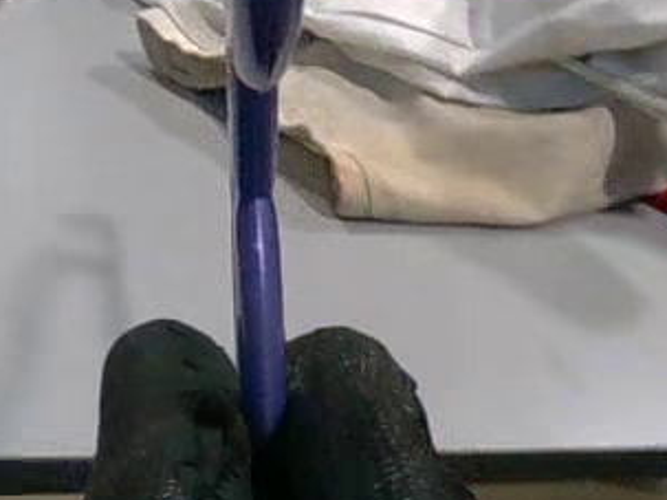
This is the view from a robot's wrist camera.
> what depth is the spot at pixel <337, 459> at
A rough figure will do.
7 cm.
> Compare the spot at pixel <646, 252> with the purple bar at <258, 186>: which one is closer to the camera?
The purple bar at <258, 186>.
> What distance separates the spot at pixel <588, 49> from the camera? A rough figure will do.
44 cm.
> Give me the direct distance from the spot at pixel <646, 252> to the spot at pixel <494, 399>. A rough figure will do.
15 cm.
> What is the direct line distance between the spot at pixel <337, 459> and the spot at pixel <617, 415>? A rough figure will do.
27 cm.
